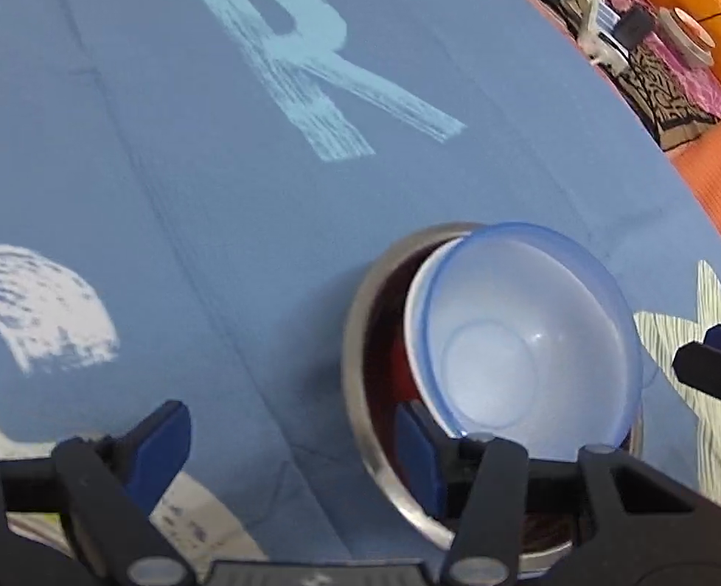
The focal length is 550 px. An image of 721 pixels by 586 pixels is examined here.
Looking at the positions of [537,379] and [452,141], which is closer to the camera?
[537,379]

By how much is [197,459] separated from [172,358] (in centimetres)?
4.2

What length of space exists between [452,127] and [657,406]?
219 millimetres

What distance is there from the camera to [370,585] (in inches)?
2.30

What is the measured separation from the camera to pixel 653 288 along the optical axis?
0.349 m

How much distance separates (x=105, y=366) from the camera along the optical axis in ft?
0.646

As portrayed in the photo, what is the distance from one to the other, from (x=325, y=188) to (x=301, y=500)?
0.506 ft

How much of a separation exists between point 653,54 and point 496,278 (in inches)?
35.19

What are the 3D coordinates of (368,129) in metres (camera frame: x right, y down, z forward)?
(0.006, -0.095, 0.312)

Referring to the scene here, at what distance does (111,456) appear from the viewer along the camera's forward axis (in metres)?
0.100

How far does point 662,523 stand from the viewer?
0.211 ft

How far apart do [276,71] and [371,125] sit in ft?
0.216

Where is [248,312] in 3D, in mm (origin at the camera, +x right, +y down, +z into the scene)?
(-48, 9, 231)

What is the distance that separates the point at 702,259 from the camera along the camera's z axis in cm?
39.7

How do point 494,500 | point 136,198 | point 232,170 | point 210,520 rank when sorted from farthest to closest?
1. point 232,170
2. point 136,198
3. point 210,520
4. point 494,500

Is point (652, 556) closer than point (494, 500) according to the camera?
Yes

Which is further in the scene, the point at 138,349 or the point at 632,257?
the point at 632,257

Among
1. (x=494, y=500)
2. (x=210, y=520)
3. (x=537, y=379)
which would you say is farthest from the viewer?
(x=537, y=379)

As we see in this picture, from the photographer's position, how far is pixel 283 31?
33.1cm

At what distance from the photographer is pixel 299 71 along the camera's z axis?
317mm

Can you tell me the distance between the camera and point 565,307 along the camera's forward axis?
22.3cm

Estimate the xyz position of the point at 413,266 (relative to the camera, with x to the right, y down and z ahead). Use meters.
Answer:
(0.020, -0.010, 0.211)

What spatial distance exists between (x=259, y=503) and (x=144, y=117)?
0.196m
